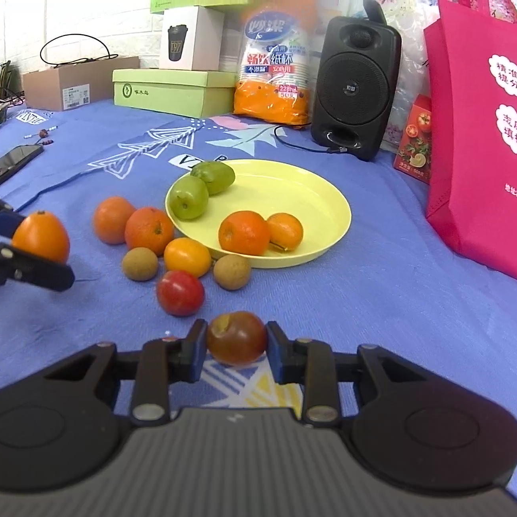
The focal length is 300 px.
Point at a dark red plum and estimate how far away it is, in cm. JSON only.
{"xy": [236, 338], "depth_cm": 12.3}
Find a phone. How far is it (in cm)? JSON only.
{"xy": [11, 163], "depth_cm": 34.8}
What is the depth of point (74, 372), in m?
0.073
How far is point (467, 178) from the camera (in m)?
0.243
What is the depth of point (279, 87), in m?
0.468
